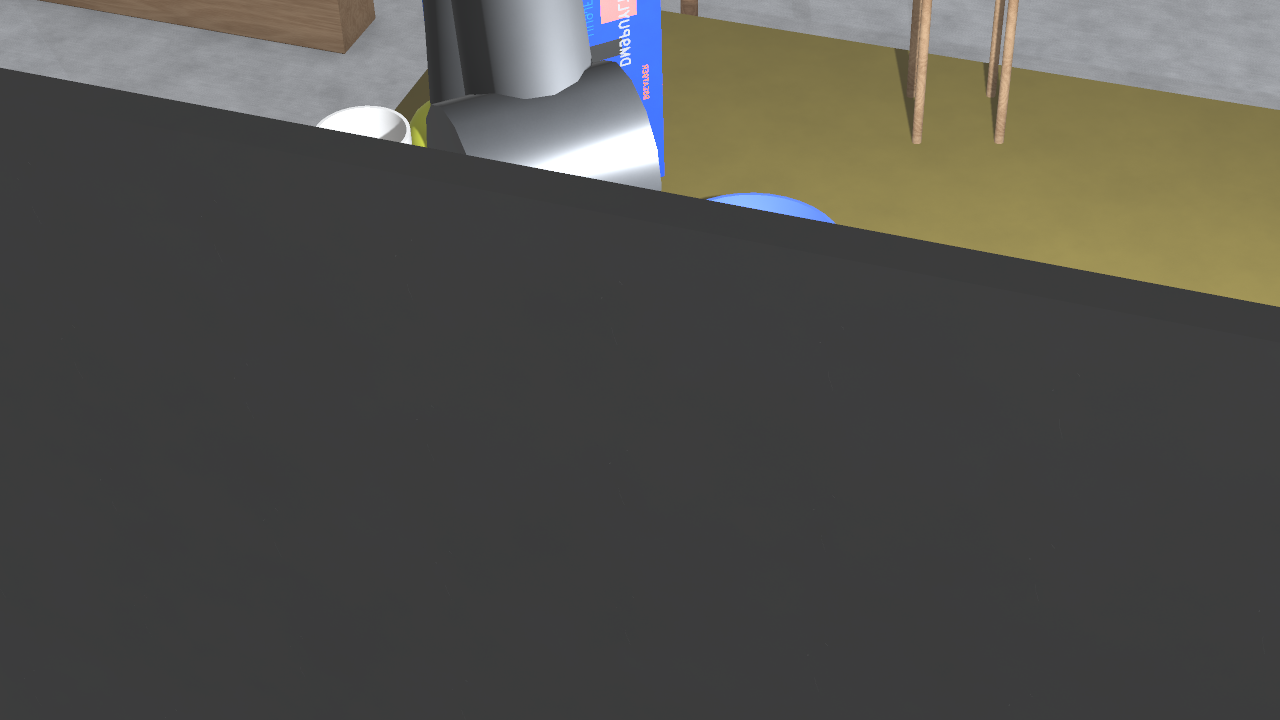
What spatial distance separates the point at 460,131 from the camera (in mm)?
982

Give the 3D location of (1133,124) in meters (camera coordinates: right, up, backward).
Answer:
(0.435, 0.208, -1.795)

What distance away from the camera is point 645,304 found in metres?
0.796

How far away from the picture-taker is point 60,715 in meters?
1.143

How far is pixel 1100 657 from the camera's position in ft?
2.730

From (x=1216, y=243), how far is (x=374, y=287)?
100.6 centimetres

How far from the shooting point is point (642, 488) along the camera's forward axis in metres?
0.862

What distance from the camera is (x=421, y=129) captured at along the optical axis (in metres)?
1.718

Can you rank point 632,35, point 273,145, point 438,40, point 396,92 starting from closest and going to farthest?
1. point 273,145
2. point 438,40
3. point 632,35
4. point 396,92

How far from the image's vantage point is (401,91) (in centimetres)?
318.6

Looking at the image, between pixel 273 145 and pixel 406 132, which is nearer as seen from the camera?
pixel 273 145

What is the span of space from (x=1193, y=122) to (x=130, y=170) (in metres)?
1.185

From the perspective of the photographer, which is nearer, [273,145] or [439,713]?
[273,145]

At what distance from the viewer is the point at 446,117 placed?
99.2cm

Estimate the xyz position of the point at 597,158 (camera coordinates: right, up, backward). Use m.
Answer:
(-0.021, 0.099, -0.994)

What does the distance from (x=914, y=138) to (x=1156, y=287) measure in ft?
3.482

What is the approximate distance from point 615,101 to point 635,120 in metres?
0.014

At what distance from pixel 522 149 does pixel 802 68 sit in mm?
934

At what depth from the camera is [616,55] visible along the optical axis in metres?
1.653

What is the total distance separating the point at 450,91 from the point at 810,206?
1.595 ft

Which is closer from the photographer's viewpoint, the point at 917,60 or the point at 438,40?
the point at 438,40

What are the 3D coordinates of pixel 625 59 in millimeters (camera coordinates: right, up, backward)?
(-12, 245, -1659)

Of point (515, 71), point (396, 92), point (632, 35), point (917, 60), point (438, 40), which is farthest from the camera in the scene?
point (396, 92)
